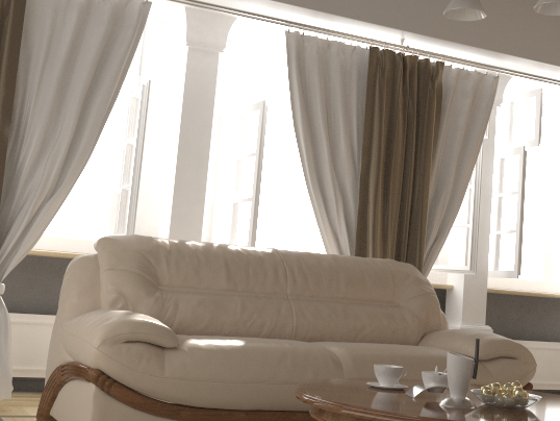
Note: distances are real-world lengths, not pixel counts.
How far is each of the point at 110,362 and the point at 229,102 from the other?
289cm

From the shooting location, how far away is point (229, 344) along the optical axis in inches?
150

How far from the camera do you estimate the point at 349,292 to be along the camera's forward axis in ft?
15.3

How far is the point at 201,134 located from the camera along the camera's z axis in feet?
18.2

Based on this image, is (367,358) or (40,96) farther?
(40,96)

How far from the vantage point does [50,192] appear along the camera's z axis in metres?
4.84

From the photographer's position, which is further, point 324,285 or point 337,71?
point 337,71

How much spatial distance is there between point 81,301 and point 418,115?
255 cm

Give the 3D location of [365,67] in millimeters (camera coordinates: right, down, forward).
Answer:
(530, -883, 5634)

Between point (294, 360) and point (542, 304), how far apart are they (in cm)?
375

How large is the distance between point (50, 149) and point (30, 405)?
1.33 meters

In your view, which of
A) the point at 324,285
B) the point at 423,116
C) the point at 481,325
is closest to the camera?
the point at 324,285

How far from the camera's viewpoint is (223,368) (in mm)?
3698

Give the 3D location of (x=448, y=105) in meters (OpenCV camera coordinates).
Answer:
(1.08, -0.67, 5.85)

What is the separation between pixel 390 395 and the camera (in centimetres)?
305

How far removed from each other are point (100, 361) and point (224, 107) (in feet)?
9.51

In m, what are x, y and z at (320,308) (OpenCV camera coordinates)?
(0.20, 0.47, 4.51)

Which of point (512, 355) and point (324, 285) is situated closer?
point (512, 355)

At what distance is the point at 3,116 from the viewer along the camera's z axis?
467 cm

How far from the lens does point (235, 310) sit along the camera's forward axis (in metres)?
4.30

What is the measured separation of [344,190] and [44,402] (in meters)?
2.21

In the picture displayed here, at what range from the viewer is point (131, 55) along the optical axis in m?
5.03

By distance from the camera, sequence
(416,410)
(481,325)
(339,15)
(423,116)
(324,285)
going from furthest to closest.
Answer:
(481,325) > (423,116) > (339,15) > (324,285) > (416,410)
